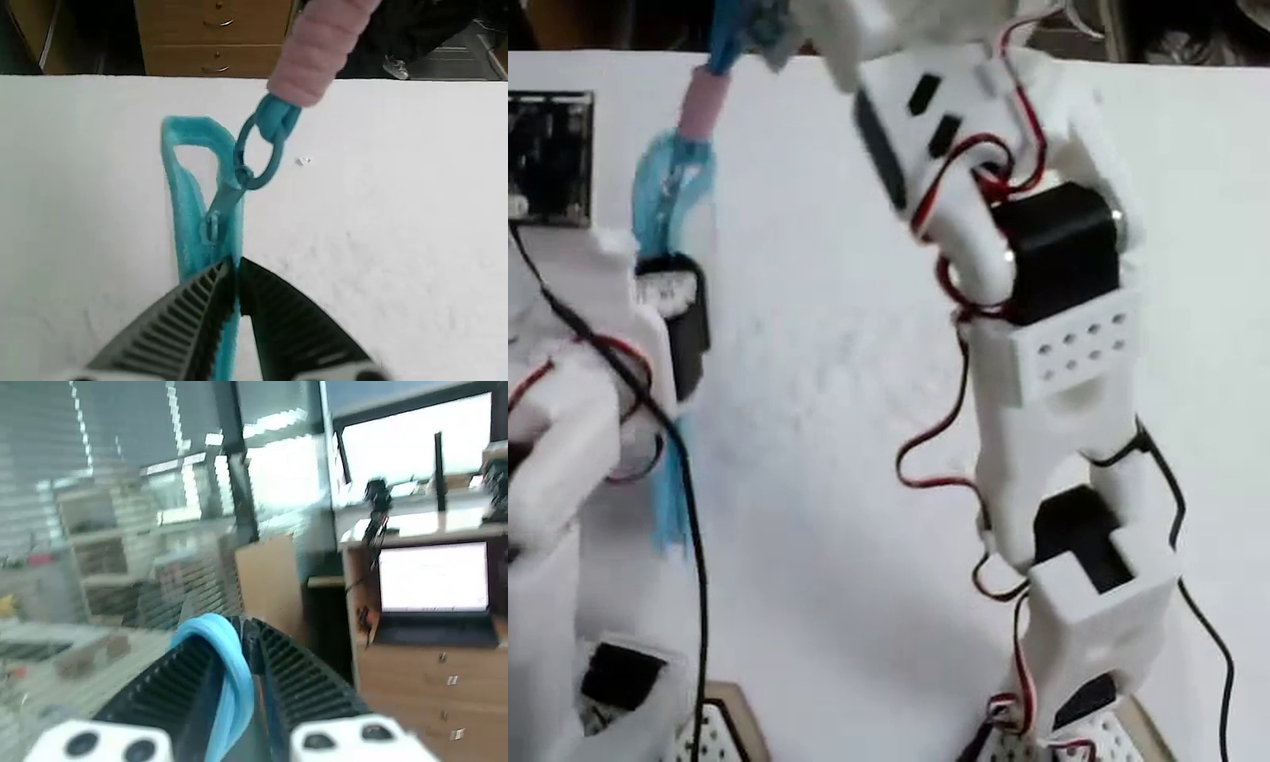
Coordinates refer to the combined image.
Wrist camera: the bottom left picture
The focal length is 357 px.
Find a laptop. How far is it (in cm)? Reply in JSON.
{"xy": [432, 579], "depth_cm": 145.8}
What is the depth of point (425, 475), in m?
2.320
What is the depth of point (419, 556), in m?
1.457
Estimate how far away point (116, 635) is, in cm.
88.6
